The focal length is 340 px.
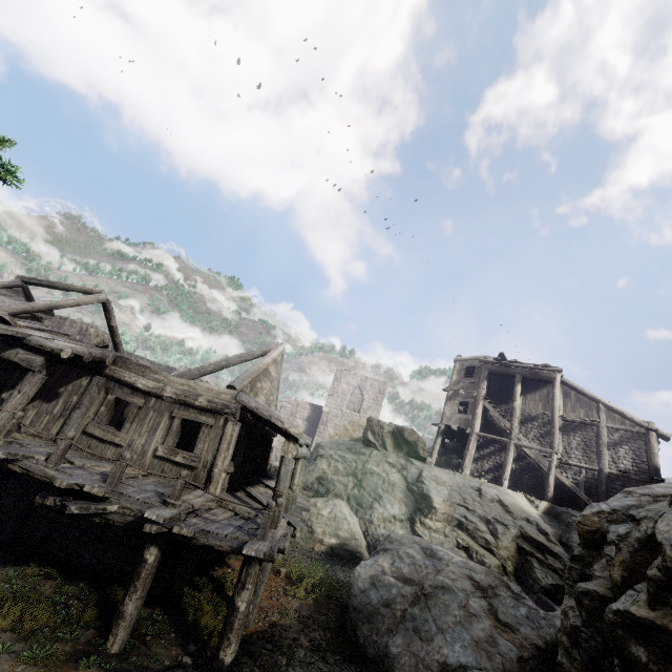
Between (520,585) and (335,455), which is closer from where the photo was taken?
(520,585)

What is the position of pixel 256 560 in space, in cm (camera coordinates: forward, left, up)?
(727, 172, -485)

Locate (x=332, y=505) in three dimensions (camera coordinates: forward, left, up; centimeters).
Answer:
(1738, 19, -877)

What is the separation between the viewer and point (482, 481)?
2050 centimetres

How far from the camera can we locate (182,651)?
7.19m

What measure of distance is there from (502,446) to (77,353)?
25216mm

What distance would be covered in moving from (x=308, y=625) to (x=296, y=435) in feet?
17.1

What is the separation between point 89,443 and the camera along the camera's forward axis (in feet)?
33.5

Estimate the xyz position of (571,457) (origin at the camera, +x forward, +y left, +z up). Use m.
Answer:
(21.95, -15.40, -7.92)

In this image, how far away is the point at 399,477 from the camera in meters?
18.9

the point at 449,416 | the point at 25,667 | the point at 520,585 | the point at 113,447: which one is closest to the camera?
the point at 25,667

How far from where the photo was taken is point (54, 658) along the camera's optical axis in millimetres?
6055

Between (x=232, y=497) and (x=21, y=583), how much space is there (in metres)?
5.11

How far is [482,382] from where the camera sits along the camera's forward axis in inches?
969

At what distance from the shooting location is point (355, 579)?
10.5m

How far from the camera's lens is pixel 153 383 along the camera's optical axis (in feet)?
35.9

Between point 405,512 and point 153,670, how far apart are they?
13094mm

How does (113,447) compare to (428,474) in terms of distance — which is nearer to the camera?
(113,447)

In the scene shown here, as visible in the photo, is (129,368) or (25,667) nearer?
(25,667)

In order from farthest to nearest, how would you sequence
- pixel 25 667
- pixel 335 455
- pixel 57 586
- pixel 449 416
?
pixel 449 416 > pixel 335 455 > pixel 57 586 > pixel 25 667

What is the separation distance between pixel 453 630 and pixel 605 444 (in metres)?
19.9

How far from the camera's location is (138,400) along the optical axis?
1071cm

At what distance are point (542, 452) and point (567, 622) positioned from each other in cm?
1811
